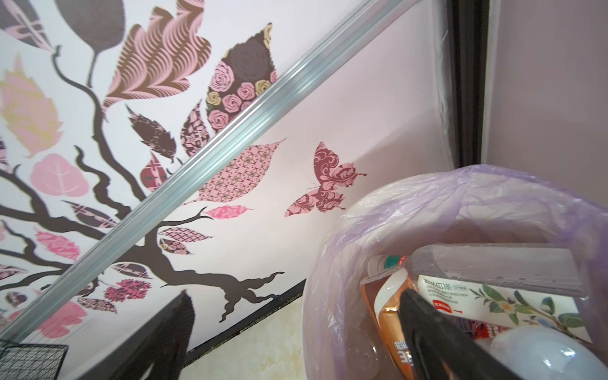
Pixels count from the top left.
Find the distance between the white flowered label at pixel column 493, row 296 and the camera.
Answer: Around 7.3 inches.
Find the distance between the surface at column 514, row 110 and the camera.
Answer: Around 12.0 inches.
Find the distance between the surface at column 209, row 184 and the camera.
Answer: Around 13.8 inches.
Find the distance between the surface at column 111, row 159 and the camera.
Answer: Around 10.9 inches.
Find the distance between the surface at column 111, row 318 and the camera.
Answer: Around 19.3 inches.
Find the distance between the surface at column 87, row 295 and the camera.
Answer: Around 16.8 inches.
